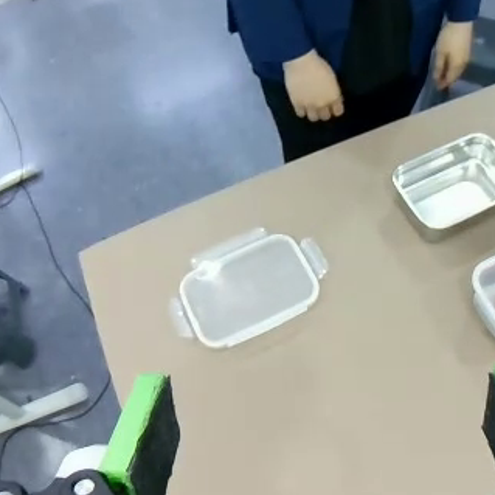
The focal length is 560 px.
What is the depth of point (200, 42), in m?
2.45
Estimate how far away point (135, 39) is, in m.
2.50
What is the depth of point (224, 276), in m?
0.81
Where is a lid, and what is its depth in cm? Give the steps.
Position in the image: (255, 281)
Edge pixels: (174, 322), (319, 250)
Span in the image = sqrt((319 - 174)^2 + (322 - 250)^2) = 162 px
Actual span ≈ 23.5 cm
Depth = focal length * actual span / span in the image = 560 * 23.5 / 162 = 81.2 cm
